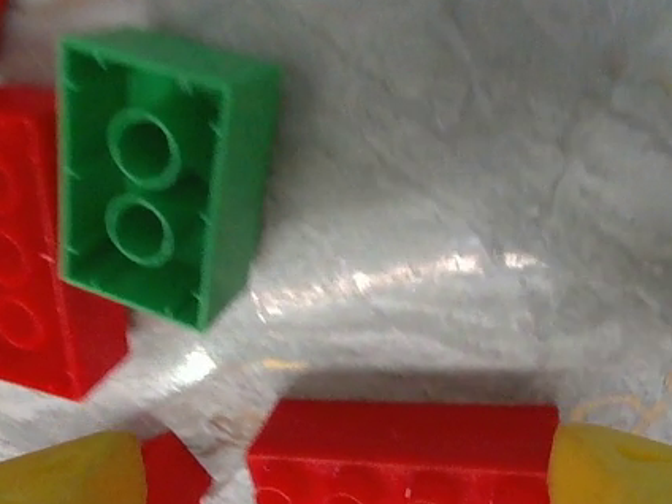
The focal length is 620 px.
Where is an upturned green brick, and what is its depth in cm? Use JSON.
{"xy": [160, 194], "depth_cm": 11.1}
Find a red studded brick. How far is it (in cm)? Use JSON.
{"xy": [412, 493], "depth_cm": 11.7}
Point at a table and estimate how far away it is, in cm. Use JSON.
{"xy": [595, 80], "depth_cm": 9.9}
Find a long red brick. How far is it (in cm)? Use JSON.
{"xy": [7, 240], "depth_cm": 12.6}
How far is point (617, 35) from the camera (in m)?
0.096
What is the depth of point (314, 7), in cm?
10.8
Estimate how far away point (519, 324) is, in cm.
12.0
